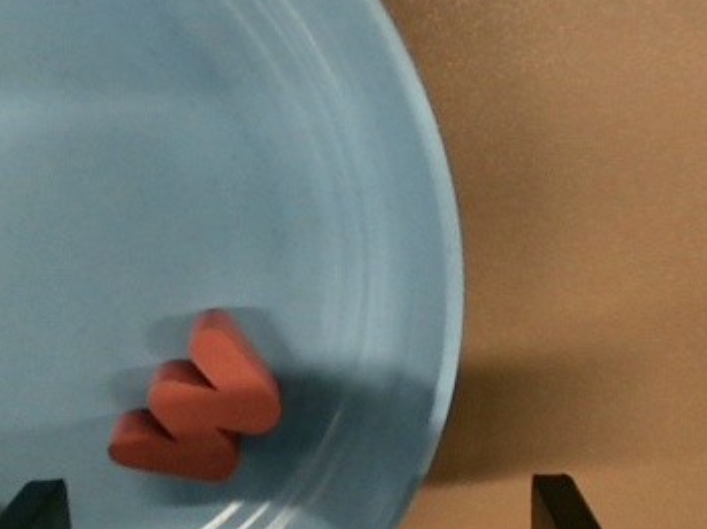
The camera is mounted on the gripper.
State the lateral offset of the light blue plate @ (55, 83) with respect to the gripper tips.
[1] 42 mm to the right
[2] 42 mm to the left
[2]
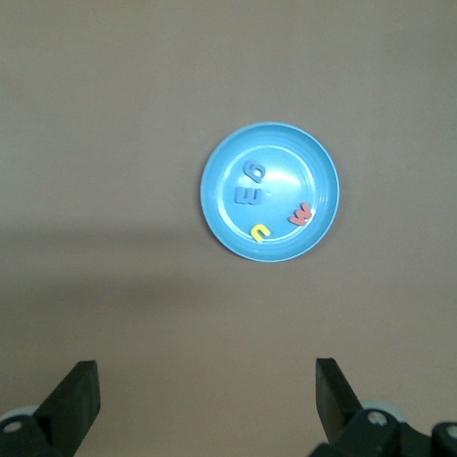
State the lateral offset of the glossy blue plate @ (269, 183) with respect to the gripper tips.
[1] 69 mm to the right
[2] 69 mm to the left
[1]
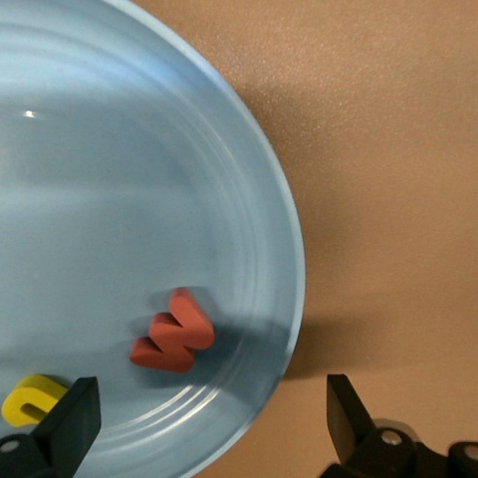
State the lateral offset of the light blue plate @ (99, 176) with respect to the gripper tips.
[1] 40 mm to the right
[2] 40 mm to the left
[2]
